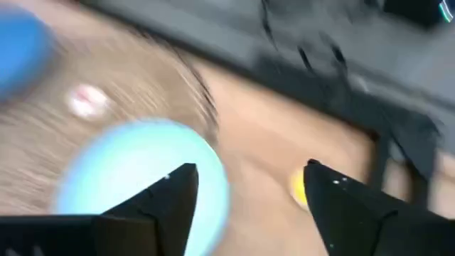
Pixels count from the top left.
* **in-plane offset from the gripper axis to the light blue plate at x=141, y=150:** 12 centimetres to the left / 7 centimetres down
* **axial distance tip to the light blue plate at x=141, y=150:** 16 centimetres
